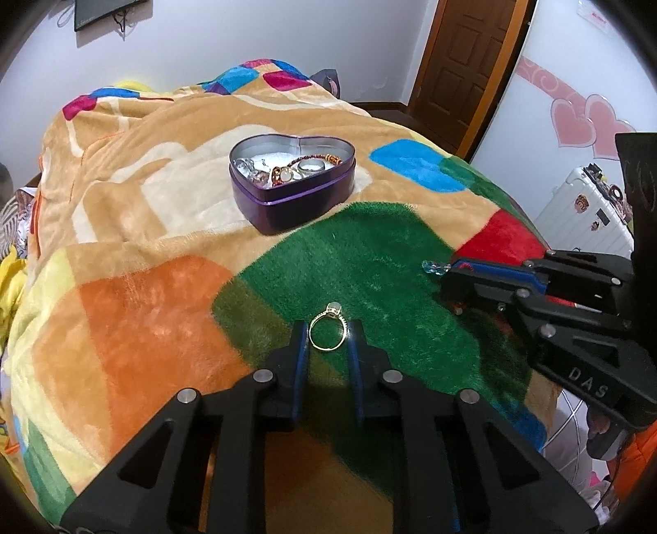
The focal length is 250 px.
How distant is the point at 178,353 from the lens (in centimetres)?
8.8

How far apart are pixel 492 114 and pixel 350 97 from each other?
1.128 meters

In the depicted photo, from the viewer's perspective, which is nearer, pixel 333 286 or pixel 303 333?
pixel 303 333

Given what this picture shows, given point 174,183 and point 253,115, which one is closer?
point 174,183

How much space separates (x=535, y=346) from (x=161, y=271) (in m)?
0.195

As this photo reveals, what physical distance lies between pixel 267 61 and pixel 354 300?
2.514 ft

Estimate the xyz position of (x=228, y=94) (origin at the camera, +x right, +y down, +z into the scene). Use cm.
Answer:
(-26.9, -45.7, 52.6)

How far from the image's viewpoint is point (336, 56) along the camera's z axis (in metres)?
1.235

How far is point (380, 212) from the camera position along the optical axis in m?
0.172

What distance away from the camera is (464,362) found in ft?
0.382

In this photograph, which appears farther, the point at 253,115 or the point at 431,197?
the point at 253,115

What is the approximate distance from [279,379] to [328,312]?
0.184ft

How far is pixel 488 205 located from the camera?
205 millimetres

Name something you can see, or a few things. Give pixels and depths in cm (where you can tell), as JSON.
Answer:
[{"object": "purple heart-shaped tin", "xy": [292, 180]}, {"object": "gold ring", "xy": [327, 334]}, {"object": "blanket", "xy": [136, 311], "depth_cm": 10.4}]

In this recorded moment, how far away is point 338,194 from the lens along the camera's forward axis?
175 millimetres

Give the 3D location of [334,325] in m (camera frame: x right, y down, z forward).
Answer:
(0.003, 0.032, 0.128)

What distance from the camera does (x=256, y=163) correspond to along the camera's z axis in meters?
0.190

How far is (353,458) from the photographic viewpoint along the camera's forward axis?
83mm
